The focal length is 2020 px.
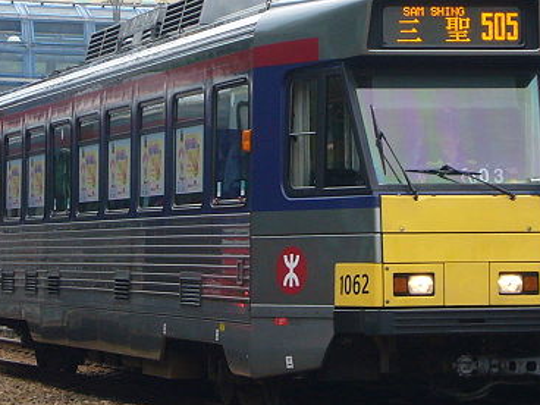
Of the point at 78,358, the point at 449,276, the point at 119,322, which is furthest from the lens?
the point at 78,358

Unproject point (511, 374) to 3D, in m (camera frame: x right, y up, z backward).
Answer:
(1.70, -1.21, -14.32)

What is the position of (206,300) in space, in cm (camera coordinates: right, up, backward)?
(-50, -76, -1587)

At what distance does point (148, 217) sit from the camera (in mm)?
17293

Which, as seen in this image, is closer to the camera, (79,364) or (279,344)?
(279,344)

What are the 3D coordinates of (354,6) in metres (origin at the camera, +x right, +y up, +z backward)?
(0.59, 1.36, -14.06)

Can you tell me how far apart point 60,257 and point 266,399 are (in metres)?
4.85

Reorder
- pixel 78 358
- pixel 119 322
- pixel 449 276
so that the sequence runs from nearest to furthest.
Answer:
pixel 449 276, pixel 119 322, pixel 78 358

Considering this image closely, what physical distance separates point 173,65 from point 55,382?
574 cm

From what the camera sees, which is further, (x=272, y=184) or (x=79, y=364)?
(x=79, y=364)

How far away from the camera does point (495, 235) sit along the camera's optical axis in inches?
551

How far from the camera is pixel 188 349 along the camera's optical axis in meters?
17.0

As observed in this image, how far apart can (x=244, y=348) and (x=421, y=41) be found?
2696 millimetres

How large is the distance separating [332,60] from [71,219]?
20.1 feet

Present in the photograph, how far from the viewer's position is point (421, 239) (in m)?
13.8

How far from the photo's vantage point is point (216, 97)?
51.7ft

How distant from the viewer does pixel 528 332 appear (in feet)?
46.3

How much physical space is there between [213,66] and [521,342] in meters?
3.34

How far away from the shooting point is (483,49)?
14.2 meters

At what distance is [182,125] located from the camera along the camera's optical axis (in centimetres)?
1659

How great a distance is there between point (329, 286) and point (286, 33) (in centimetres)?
188

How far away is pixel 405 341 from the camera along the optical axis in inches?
567

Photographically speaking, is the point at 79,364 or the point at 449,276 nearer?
the point at 449,276
